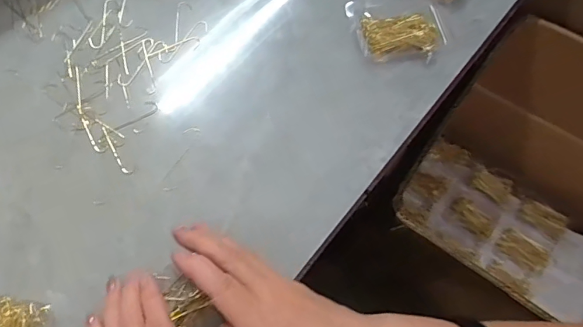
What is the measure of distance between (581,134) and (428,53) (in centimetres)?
38.2

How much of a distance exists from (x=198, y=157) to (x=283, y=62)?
12.7cm

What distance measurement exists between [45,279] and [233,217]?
0.524 ft

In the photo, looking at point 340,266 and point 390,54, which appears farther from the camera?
point 340,266

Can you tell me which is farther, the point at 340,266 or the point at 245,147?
the point at 340,266

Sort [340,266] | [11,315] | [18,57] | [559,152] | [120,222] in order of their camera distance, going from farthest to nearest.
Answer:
[559,152] > [340,266] > [18,57] > [120,222] > [11,315]

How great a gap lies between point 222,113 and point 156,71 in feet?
0.267

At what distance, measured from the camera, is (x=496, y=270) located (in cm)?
78.7

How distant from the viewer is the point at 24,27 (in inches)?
16.50

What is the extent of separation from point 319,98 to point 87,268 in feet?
0.836

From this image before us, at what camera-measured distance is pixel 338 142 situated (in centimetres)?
42.4

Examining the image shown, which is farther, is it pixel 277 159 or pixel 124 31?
pixel 124 31

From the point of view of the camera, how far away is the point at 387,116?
441 millimetres

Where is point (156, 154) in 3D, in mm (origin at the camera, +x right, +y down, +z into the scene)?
(-122, -8, 390)

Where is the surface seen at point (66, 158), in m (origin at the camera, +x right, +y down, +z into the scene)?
(-0.200, -0.004, 0.374)

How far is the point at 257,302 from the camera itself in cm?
30.5

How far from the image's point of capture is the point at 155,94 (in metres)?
0.411

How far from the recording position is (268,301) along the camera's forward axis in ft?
1.007

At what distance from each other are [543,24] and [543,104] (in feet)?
0.526

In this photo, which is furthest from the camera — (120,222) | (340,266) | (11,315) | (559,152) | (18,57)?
(559,152)

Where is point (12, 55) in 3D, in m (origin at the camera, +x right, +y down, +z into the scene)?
(-0.280, -0.109, 0.408)

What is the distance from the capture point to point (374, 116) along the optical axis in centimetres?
44.1

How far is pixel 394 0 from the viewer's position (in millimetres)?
490
